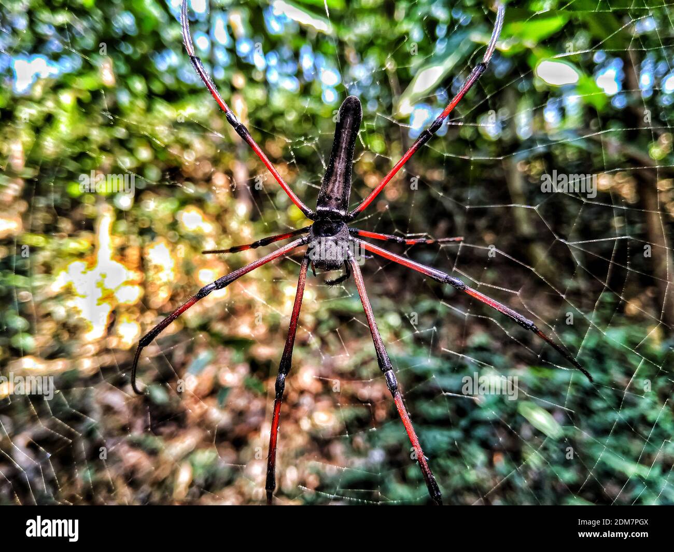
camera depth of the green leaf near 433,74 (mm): 262
